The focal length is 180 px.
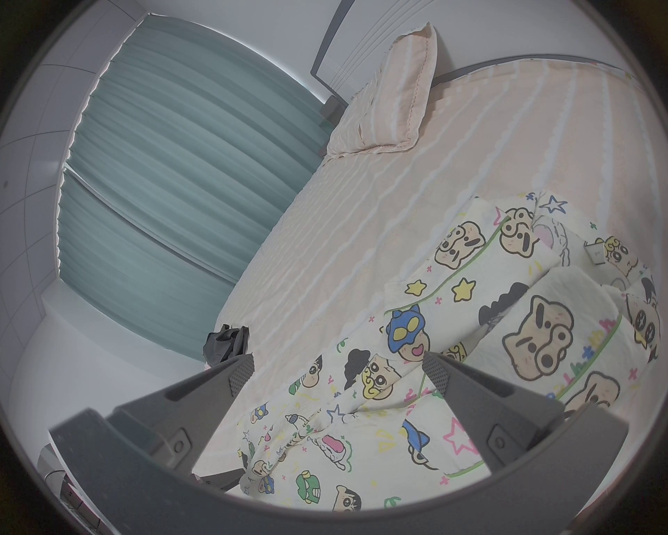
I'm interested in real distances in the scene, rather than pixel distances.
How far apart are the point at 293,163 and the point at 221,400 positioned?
155.9cm

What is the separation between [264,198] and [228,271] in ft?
2.490

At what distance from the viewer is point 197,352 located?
6.086 ft

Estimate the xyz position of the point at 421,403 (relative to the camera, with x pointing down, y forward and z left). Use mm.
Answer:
(98, 104, -64)

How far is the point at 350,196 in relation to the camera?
0.447 m

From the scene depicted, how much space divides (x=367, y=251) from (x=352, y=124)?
1.810ft

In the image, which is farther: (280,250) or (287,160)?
(287,160)

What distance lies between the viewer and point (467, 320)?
0.116 metres

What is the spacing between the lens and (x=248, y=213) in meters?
1.383

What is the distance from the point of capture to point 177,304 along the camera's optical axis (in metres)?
1.518

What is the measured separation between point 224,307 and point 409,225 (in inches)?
66.19

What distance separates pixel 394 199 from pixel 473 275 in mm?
210

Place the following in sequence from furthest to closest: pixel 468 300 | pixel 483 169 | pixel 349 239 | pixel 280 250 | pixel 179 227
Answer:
pixel 179 227
pixel 280 250
pixel 349 239
pixel 483 169
pixel 468 300

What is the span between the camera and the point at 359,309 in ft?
0.782

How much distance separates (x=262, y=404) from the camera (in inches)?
11.46

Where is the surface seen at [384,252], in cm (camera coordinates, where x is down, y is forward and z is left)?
(-2.2, 25.5, -7.4)

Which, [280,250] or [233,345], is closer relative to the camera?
[233,345]

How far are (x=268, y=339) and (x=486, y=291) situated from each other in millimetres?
439

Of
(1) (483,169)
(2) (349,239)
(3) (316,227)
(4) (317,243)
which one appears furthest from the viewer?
(3) (316,227)

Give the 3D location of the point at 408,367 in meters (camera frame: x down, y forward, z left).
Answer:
(0.084, 0.133, -0.063)

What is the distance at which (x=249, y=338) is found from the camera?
523mm

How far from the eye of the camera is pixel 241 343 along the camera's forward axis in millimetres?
509

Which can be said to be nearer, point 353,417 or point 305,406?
point 353,417
